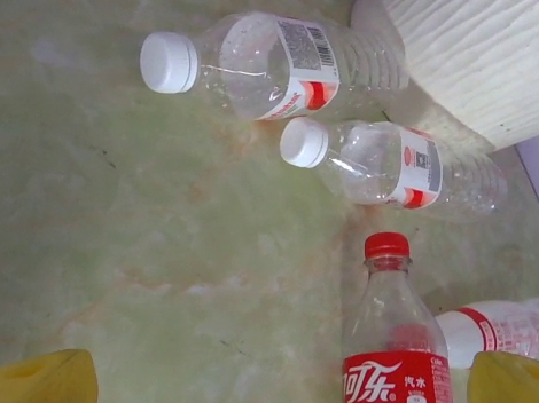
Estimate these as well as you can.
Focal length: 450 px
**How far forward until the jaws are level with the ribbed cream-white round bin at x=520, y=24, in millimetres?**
around 293 mm

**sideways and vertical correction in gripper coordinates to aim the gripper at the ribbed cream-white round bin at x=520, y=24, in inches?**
right: 6.9 in and up: 1.1 in

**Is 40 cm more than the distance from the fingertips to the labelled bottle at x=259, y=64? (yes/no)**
yes

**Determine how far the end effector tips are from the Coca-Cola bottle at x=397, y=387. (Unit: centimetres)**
around 17.1 cm

